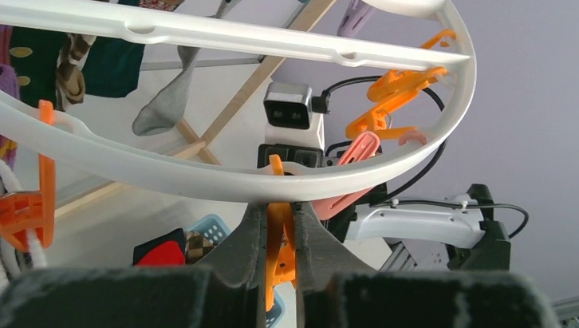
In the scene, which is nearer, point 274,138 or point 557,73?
point 274,138

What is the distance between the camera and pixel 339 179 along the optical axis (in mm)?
133

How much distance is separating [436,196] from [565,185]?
0.276 meters

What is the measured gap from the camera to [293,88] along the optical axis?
0.317 meters

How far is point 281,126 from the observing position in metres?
0.337

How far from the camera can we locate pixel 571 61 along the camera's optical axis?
690mm

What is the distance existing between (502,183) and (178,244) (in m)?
0.758

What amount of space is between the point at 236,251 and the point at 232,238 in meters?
0.011

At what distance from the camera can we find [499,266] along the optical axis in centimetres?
44.8

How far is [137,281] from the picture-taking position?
1.32 inches

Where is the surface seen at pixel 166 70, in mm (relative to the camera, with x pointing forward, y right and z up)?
(814, -295, 223)

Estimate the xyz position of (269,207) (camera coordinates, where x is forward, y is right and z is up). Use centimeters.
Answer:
(12.9, -0.7, -1.6)

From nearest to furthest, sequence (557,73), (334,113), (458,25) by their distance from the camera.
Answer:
(458,25)
(557,73)
(334,113)

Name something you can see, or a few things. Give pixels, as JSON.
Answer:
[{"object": "pink clip", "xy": [361, 147]}, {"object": "orange clip", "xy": [281, 244]}]

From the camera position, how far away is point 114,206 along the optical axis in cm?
57.3

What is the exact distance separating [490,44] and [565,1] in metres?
0.140

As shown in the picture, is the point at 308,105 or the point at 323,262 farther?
the point at 308,105

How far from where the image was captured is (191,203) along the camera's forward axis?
0.670 metres
